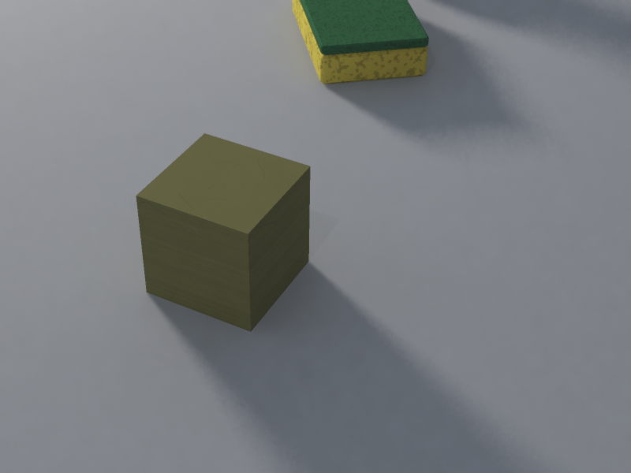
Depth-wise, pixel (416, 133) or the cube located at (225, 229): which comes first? the cube located at (225, 229)
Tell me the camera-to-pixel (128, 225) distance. 52.5 cm
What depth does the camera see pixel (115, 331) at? 46.7 cm
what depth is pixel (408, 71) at 63.5 cm
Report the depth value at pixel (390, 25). 63.5 cm
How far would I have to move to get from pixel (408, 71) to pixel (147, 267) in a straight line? 23.2 cm
